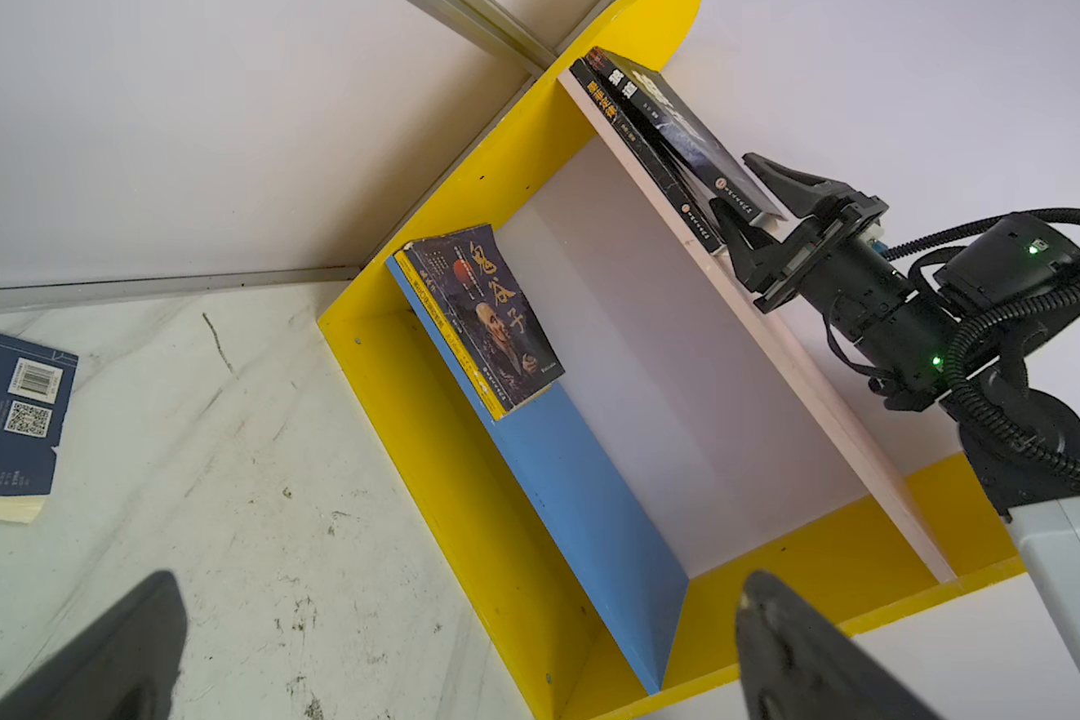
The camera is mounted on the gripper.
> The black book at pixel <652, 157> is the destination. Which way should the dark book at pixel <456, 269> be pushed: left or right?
right
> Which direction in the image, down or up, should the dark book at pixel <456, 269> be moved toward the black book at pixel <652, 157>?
up
